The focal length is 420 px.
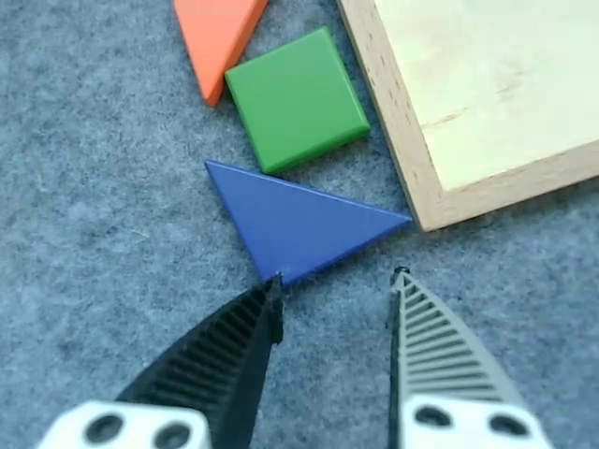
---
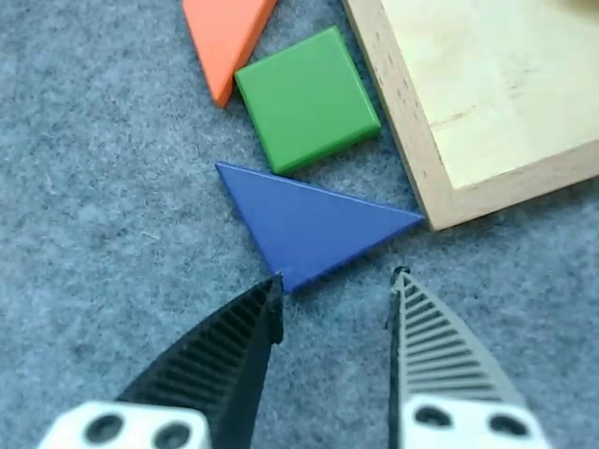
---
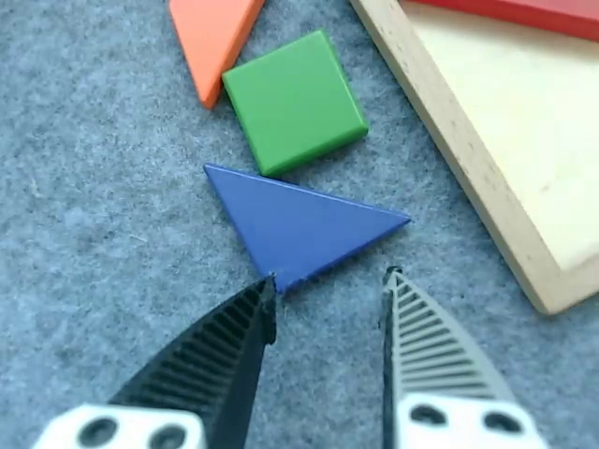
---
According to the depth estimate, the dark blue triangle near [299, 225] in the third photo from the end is 5 inches from the camera.
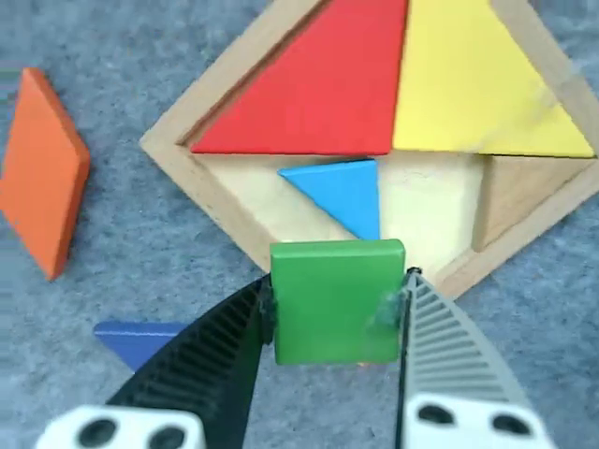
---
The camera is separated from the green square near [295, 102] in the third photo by 5 inches.
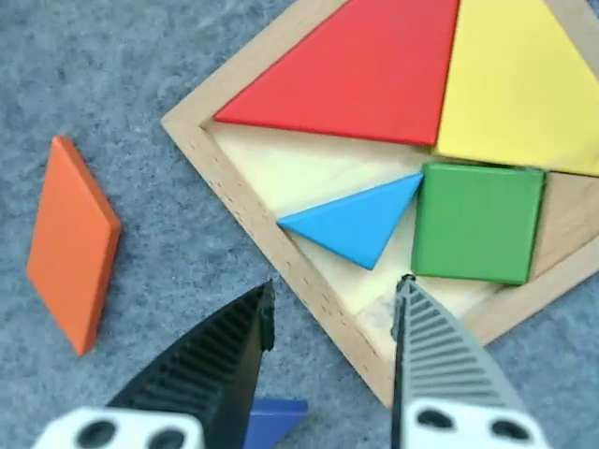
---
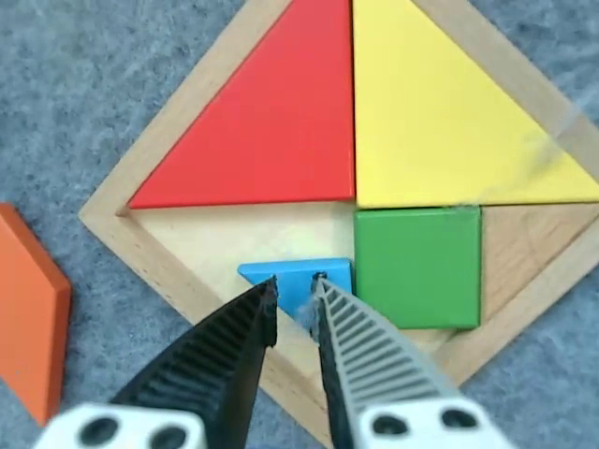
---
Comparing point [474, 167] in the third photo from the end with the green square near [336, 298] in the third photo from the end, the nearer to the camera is the green square near [336, 298] in the third photo from the end.
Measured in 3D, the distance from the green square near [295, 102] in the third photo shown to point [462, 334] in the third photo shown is 3 inches.
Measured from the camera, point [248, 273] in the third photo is 5 inches away.
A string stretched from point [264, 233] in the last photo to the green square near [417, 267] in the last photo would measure 2 inches.
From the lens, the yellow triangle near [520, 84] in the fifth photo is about 5 inches away.
